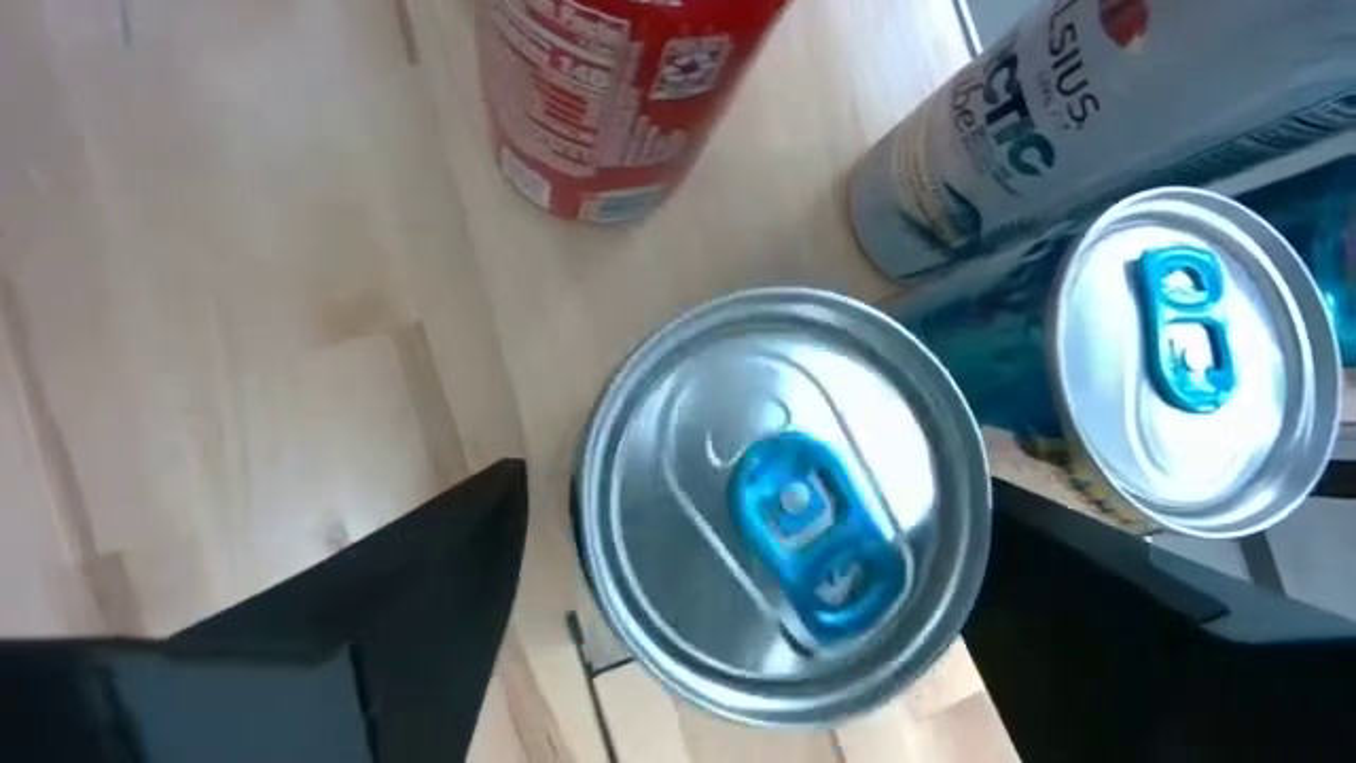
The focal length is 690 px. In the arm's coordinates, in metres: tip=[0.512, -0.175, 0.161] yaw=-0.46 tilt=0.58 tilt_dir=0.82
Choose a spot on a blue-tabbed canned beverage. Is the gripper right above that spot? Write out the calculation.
Blue-tabbed canned beverage: pixel (784, 509)
Spot straight below the gripper: (739, 492)
Offset right in the picture: about -0.003 m
Offset up in the picture: about -0.003 m
Picture right, in the arm's axes = (cos(yaw), sin(yaw)) = (cos(-0.46), sin(-0.46)) = (0.896, -0.444)
Picture up, in the arm's axes = (-sin(yaw), cos(yaw)) = (0.444, 0.896)
Move = offset right * picture right + offset up * picture up = -0.003 * (0.896, -0.444) + (-0.003) * (0.444, 0.896) = (-0.004, -0.001) m
Goal = tip + move = (0.512, -0.175) + (-0.004, -0.001) = (0.508, -0.176) m
Distance to move = sqrt((-0.004)^2 + (-0.001)^2) = 0.004 m
Lined up (within 0.02 m)? 0.004 < 0.02, so yes
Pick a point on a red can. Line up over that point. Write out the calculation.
Red can: pixel (604, 96)
Spot straight below the gripper: (739, 492)
Offset right in the picture: about -0.021 m
Offset up in the picture: about 0.080 m
Picture right, in the arm's axes = (cos(yaw), sin(yaw)) = (cos(-0.46), sin(-0.46)) = (0.896, -0.444)
Picture up, in the arm's axes = (-sin(yaw), cos(yaw)) = (0.444, 0.896)
Move = offset right * picture right + offset up * picture up = -0.021 * (0.896, -0.444) + 0.080 * (0.444, 0.896) = (0.017, 0.081) m
Goal = tip + move = (0.512, -0.175) + (0.017, 0.081) = (0.529, -0.094) m
Distance to move = sqrt(0.017^2 + 0.081^2) = 0.083 m
Lined up before the move (within 0.02 m)? 0.083 >= 0.02, so no
